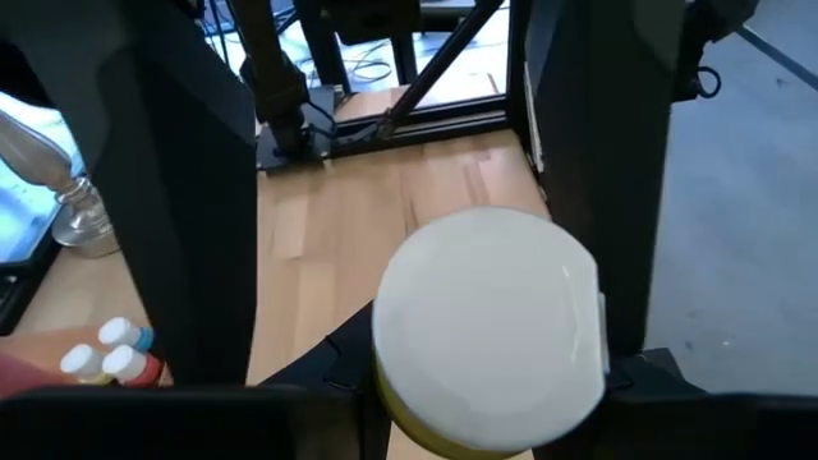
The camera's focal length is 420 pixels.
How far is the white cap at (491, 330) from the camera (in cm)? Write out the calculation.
Real size ≈ 2.5 cm
Edge pixels: (374, 340), (600, 322)
Size in pixels = sqrt((600 - 374)^2 + (340 - 322)^2) = 227 px
Distance = focal length * real size / size in pixels = 420 * 2.5 / 227 = 4.6 cm
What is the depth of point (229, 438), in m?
0.036
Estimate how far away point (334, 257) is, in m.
0.546
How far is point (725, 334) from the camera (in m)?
1.234
